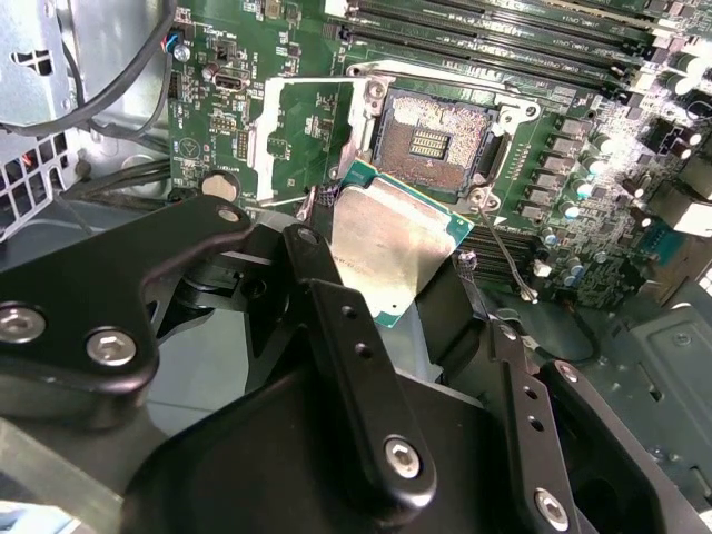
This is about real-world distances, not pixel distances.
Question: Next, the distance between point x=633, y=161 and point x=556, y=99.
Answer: About 6.2 cm.

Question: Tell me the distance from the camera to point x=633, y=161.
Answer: About 24.6 cm.

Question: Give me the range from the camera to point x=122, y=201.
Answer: About 28.7 cm.

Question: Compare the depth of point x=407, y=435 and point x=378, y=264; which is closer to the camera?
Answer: Point x=407, y=435.

